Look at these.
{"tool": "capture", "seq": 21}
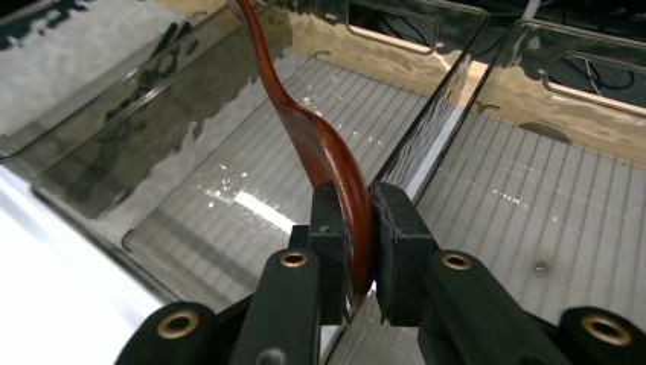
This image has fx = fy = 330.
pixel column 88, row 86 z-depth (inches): 13
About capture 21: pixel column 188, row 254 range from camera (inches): 9
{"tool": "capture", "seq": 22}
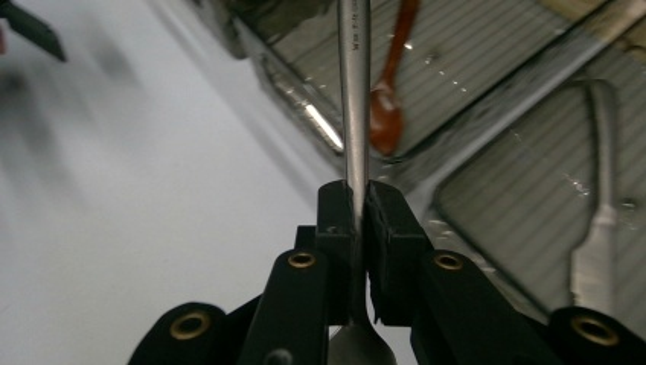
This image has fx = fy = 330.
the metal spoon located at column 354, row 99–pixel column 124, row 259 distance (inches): 8
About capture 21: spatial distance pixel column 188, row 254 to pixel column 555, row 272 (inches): 9
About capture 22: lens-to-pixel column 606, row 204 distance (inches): 8
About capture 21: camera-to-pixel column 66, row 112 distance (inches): 12
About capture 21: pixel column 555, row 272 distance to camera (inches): 8
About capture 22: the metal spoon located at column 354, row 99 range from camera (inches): 3
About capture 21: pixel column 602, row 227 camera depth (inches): 8
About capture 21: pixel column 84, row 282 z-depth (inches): 9
